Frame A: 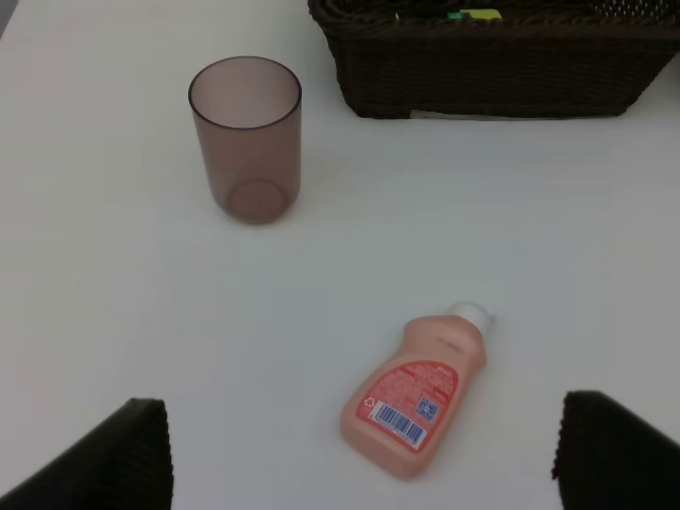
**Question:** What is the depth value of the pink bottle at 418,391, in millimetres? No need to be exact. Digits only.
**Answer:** 363

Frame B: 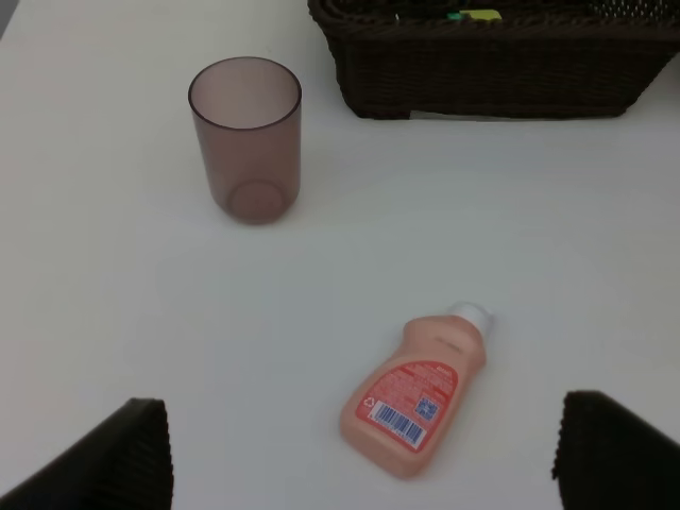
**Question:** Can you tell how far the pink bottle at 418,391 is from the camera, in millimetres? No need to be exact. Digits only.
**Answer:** 363

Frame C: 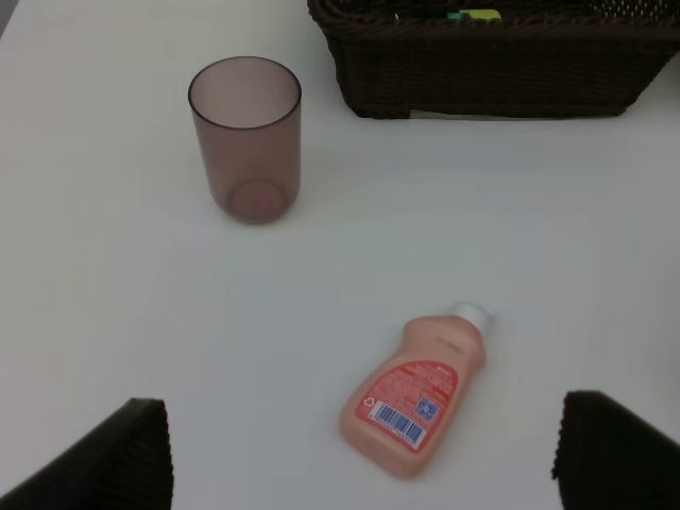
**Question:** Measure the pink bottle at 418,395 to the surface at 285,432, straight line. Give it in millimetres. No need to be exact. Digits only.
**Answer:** 82

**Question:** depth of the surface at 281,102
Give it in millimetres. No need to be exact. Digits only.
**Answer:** 433

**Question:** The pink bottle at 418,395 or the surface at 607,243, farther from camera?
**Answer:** surface at 607,243

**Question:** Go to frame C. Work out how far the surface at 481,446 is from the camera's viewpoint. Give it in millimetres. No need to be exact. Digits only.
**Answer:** 379

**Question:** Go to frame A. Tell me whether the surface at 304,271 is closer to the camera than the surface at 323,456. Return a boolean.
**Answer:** False

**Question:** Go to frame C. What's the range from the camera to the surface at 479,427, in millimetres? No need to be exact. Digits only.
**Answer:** 386

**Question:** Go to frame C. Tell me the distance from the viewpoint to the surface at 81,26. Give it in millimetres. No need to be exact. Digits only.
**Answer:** 579

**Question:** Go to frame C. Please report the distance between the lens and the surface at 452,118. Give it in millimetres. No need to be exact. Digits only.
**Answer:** 537

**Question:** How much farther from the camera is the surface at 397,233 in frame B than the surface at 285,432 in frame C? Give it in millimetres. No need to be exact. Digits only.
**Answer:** 90

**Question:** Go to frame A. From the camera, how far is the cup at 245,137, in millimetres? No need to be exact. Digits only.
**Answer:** 383

